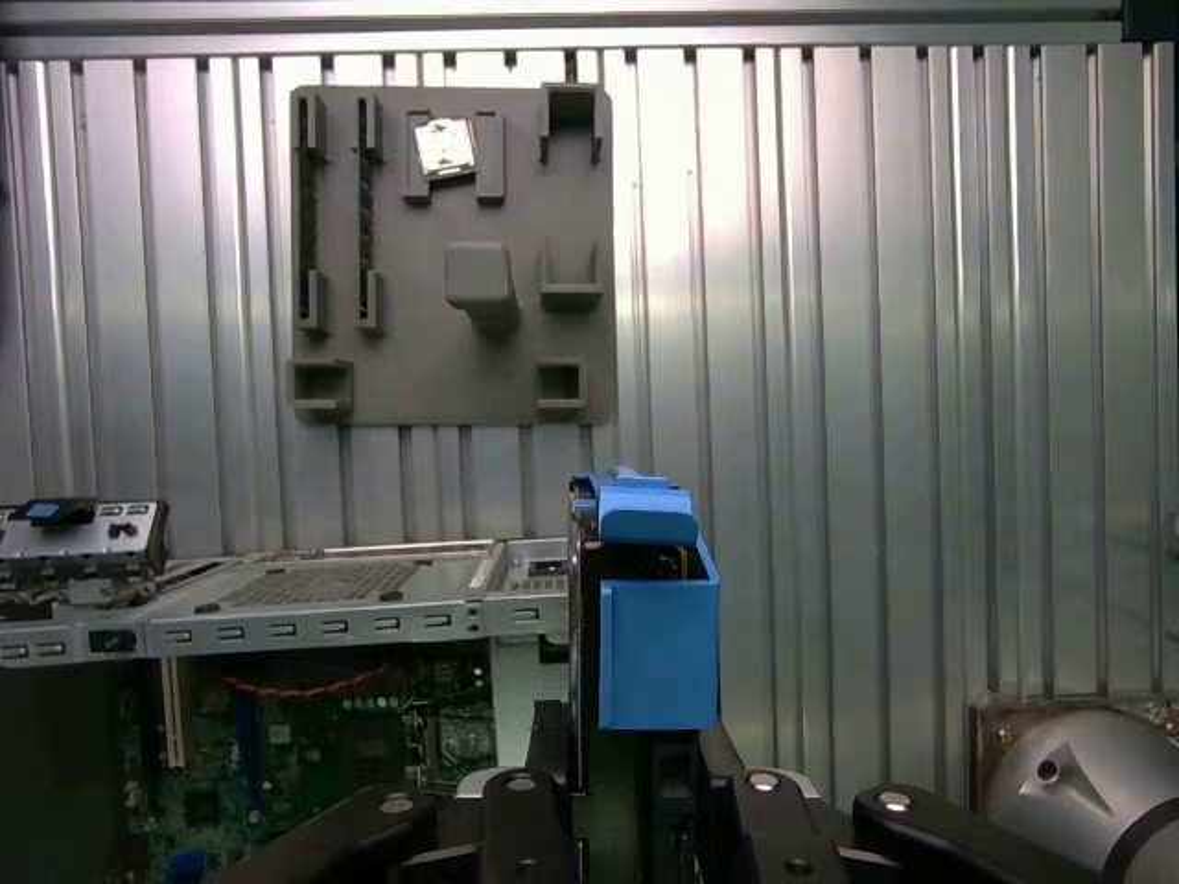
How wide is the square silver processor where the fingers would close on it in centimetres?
I'd say 3.5 centimetres.
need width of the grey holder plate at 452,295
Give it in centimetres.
About 20.1 centimetres.
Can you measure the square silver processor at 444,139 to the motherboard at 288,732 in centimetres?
Straight line: 39.0 centimetres.
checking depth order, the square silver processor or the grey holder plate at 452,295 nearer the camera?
The grey holder plate is closest.
